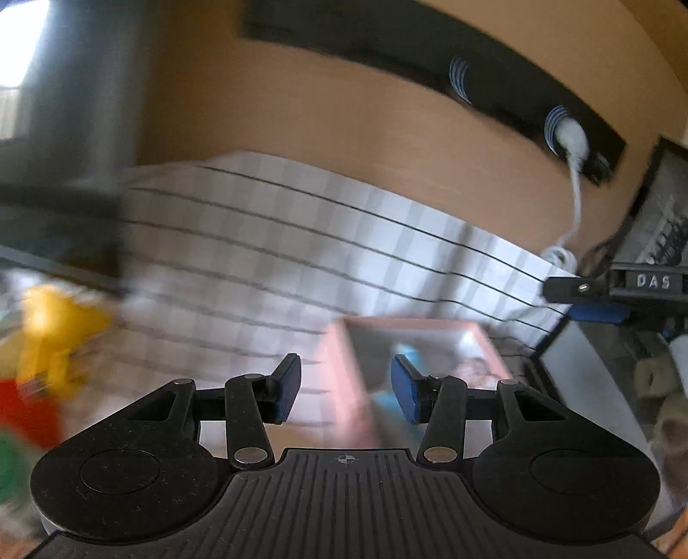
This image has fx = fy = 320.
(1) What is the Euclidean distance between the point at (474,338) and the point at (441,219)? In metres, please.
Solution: about 0.158 metres
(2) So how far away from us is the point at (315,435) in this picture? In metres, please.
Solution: about 0.270 metres
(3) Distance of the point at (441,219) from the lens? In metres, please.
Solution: about 0.360 metres
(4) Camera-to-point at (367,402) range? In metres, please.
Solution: about 0.241 metres
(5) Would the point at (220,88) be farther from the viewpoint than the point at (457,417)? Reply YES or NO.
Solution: YES
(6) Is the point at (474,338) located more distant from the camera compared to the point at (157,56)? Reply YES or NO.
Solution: YES
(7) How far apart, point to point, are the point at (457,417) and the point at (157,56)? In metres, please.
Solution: about 0.376 metres
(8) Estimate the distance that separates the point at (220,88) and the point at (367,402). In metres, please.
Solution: about 0.323 metres
